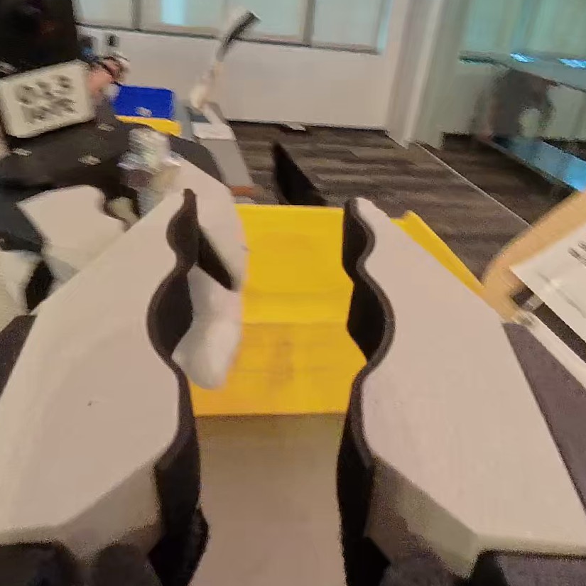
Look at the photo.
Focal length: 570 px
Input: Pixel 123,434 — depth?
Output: About 0.074 meters
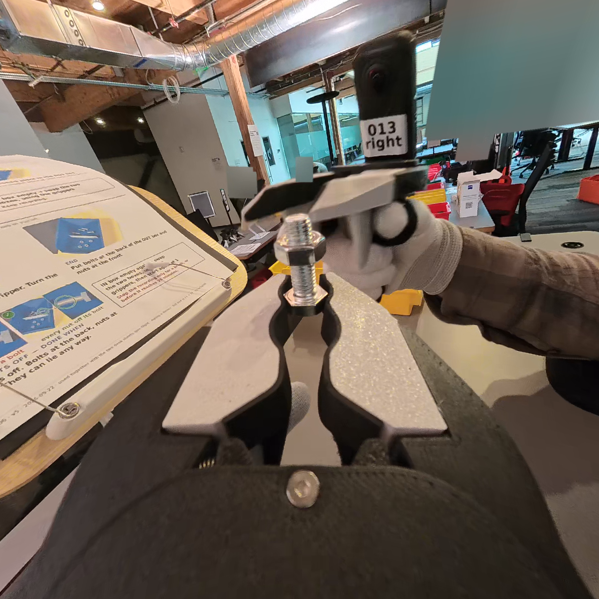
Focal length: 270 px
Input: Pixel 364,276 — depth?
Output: About 0.227 meters
